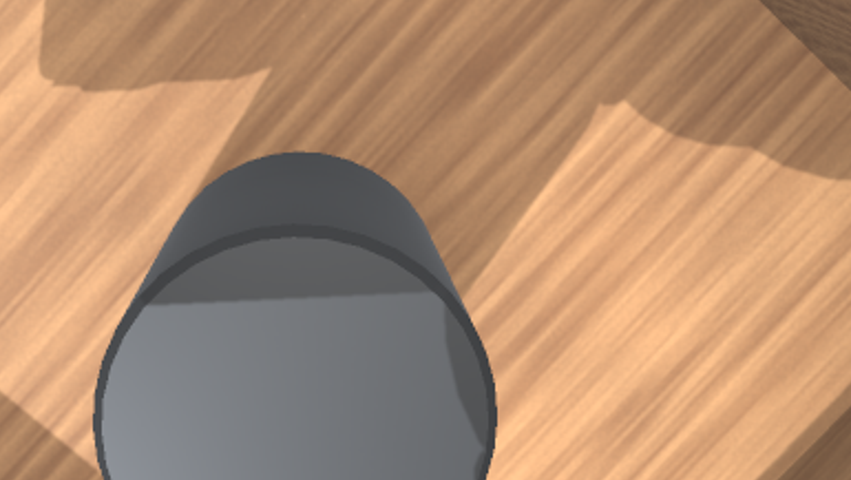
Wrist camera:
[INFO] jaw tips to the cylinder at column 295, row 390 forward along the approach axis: 8mm
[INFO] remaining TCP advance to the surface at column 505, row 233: 59mm
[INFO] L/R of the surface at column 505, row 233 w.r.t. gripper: Right
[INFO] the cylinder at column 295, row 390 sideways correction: Left by 10mm
